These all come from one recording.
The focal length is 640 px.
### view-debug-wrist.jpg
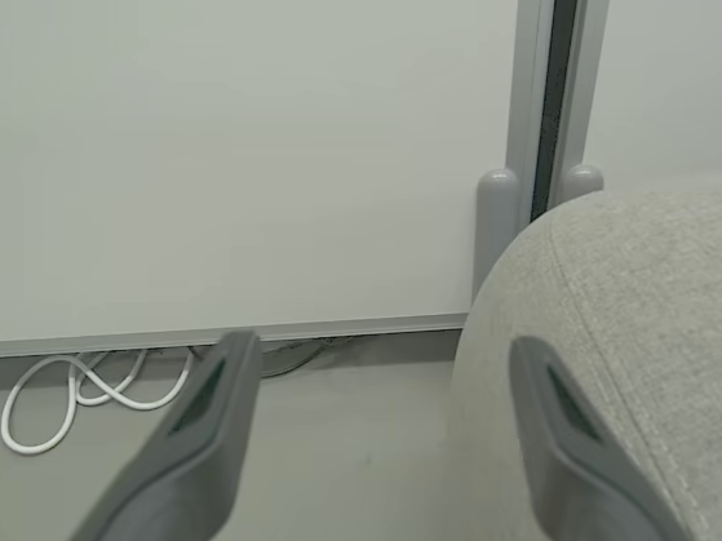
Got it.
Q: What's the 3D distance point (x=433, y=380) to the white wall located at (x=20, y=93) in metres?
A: 0.485 meters
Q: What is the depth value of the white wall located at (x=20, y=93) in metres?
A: 0.555 meters
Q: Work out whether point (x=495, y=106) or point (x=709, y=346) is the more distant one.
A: point (x=495, y=106)
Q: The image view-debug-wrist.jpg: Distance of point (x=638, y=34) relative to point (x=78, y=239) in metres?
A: 0.545 meters
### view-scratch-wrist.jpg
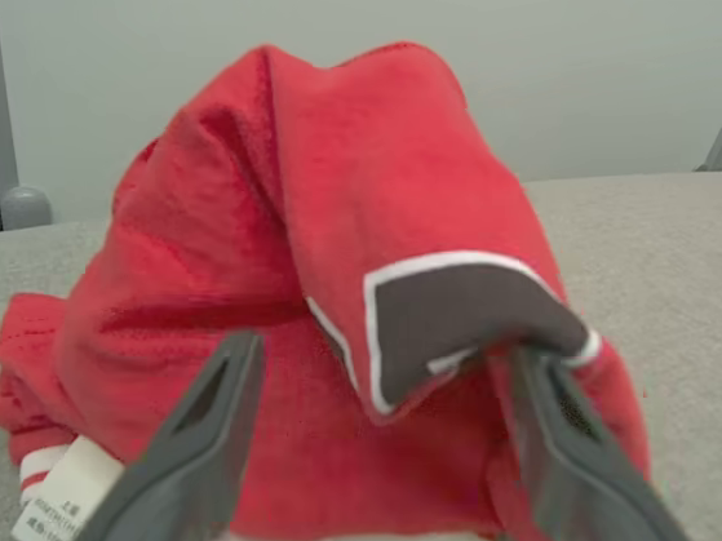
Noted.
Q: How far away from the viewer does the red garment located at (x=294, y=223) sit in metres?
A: 0.132 meters
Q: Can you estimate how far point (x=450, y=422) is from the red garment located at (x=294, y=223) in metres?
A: 0.059 meters
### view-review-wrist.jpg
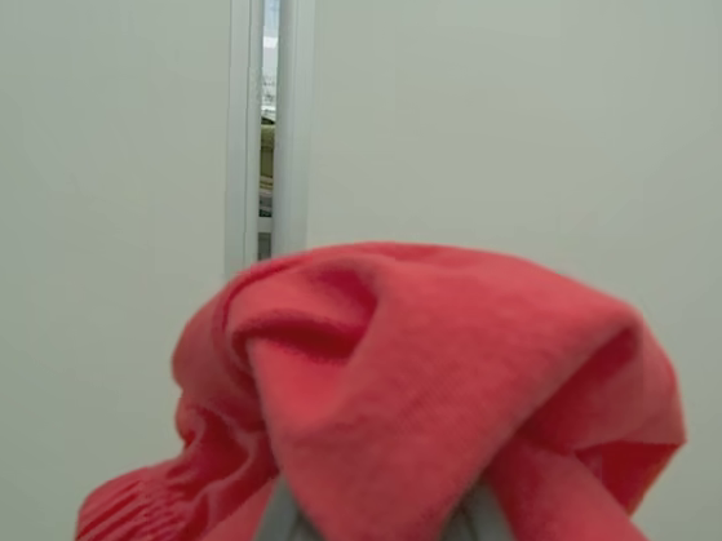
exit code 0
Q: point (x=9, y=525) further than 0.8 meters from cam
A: no
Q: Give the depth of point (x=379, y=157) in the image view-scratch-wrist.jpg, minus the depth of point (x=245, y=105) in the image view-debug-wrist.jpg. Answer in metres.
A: -0.435 meters
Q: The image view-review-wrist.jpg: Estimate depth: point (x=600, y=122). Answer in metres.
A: 0.724 meters
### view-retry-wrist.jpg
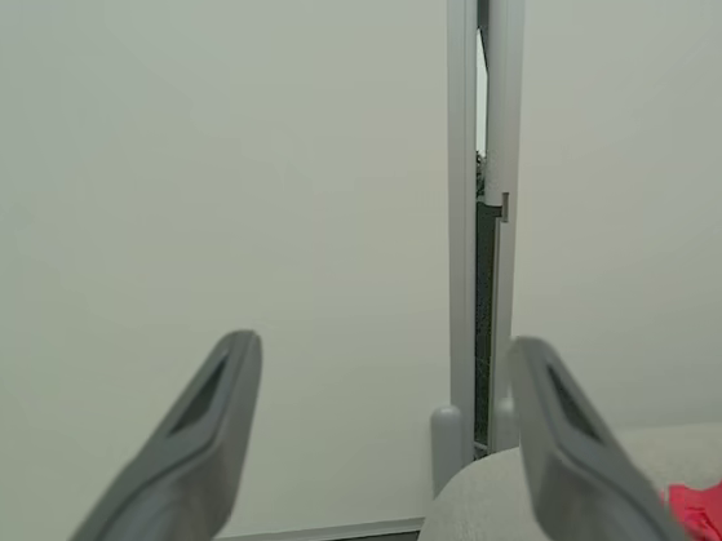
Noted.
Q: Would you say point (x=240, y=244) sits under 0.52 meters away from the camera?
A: no
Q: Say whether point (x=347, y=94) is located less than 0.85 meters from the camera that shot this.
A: yes
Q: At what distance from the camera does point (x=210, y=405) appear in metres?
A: 0.092 meters
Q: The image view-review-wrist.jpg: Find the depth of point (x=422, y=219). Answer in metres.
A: 0.672 meters
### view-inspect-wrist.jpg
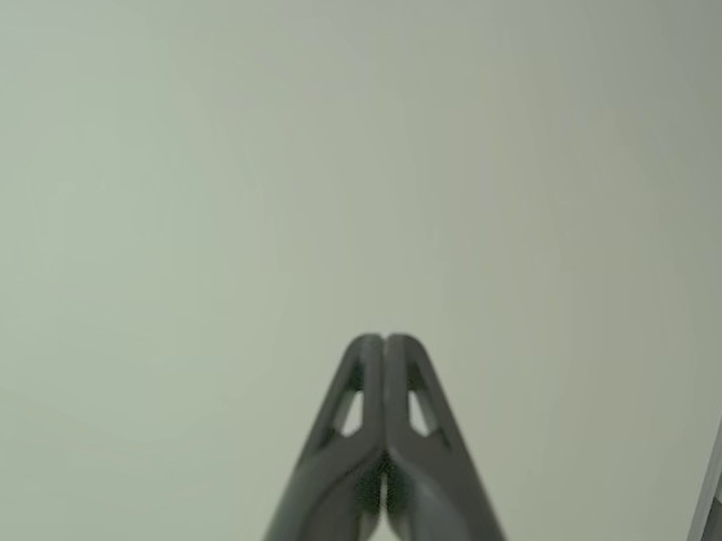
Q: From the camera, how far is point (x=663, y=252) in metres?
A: 0.745 meters
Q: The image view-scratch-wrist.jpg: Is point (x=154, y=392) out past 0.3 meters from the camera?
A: no
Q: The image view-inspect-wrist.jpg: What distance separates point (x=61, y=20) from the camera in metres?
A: 0.688 meters
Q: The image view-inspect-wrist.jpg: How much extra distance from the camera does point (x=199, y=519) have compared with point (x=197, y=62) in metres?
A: 0.243 meters
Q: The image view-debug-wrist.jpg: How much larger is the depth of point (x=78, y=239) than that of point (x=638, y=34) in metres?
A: 0.085 meters
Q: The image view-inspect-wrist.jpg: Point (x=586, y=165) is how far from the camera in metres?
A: 0.714 meters
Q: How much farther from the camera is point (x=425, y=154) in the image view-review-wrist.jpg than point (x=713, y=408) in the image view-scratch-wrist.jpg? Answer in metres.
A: 0.434 meters
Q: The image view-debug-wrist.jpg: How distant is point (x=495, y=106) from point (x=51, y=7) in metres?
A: 0.371 meters
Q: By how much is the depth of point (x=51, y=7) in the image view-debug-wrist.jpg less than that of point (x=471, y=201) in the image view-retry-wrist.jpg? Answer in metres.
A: 0.188 meters
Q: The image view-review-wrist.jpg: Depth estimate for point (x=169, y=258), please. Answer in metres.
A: 0.605 meters
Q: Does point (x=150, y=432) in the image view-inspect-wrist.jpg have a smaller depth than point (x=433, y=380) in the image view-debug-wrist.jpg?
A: no
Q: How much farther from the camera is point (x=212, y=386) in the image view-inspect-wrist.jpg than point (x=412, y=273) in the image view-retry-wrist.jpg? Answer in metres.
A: 0.123 meters
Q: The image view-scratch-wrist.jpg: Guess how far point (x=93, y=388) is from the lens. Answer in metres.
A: 0.153 meters
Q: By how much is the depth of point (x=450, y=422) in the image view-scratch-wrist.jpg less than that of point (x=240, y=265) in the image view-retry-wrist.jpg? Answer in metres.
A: 0.566 meters
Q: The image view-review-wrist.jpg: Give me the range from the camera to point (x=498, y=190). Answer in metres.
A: 0.694 meters
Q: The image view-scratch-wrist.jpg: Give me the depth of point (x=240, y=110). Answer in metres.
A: 0.149 meters
